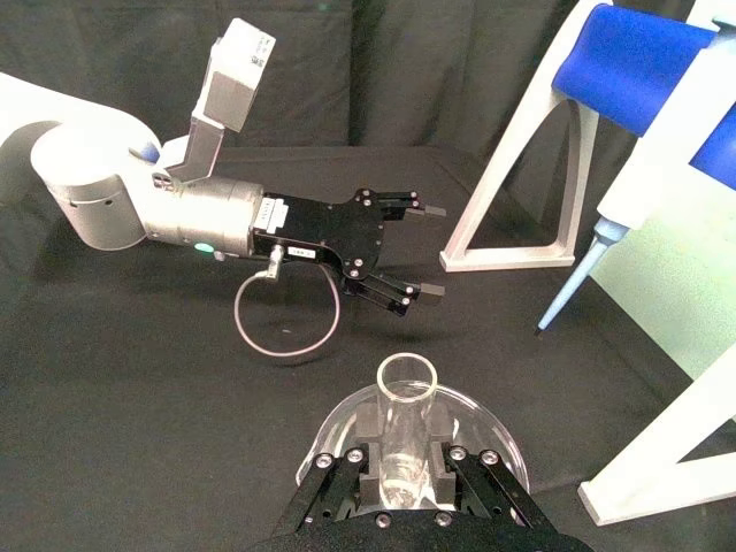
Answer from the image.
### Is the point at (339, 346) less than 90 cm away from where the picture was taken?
Yes.

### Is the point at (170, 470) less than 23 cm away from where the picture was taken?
No.

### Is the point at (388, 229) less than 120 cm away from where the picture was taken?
Yes.

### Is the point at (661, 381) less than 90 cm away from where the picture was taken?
Yes.

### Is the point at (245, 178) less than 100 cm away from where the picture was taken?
Yes.

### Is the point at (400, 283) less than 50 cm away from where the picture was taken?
Yes.

